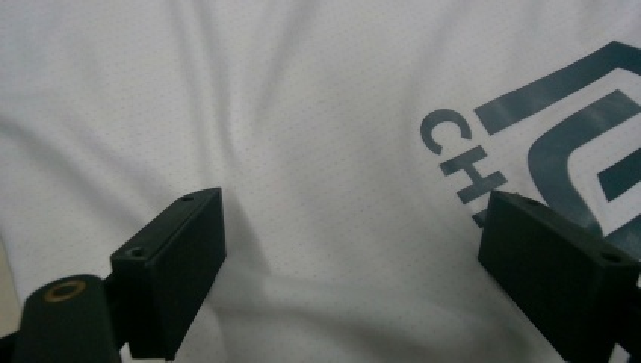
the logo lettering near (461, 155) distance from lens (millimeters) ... 145
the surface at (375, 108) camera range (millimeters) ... 154
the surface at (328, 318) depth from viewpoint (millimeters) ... 130
